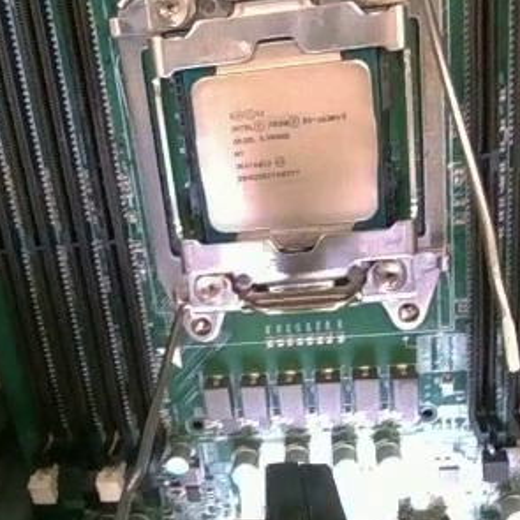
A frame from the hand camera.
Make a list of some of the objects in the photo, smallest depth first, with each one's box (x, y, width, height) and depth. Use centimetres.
1. silver capacitor: [375, 439, 27, 28], 19.5 cm
2. silver capacitor: [164, 442, 28, 36], 20.1 cm

